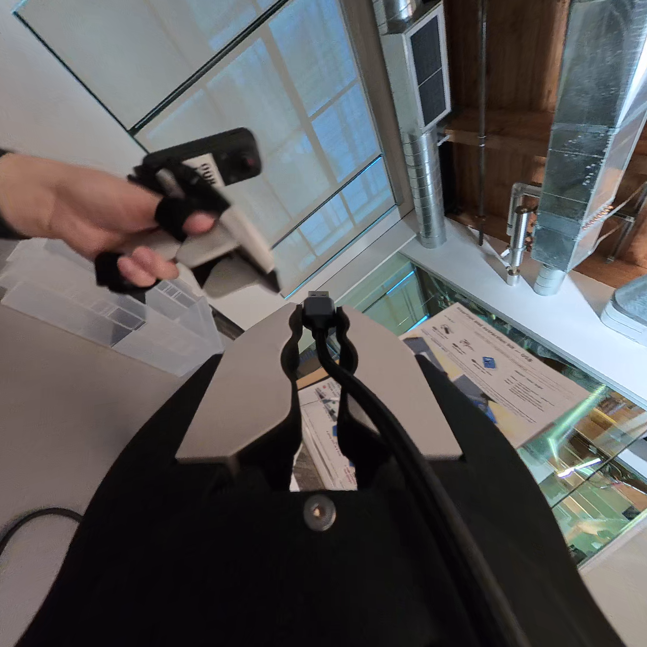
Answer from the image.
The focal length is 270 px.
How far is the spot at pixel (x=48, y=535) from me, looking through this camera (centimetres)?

23.1 cm

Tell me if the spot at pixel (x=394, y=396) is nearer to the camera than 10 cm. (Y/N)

Y

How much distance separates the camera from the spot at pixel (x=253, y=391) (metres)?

0.080 m

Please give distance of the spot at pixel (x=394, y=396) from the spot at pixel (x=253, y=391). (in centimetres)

4.1 cm

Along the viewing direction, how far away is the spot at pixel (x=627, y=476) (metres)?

2.962 m

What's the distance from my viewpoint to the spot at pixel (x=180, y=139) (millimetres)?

2309 mm

